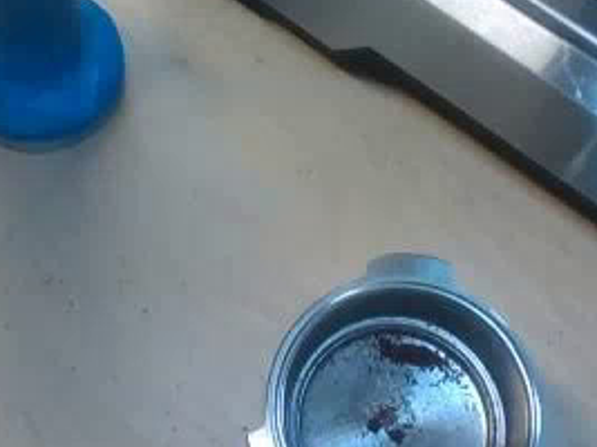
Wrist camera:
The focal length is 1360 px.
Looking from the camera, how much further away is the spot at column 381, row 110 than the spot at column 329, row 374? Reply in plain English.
Along the optical axis, the spot at column 381, row 110 is offset behind the spot at column 329, row 374 by 0.086 meters.
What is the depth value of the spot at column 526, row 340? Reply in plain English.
The distance from the camera to the spot at column 526, row 340 is 0.373 meters.
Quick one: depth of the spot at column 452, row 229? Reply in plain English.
The spot at column 452, row 229 lies at roughly 0.386 meters from the camera.
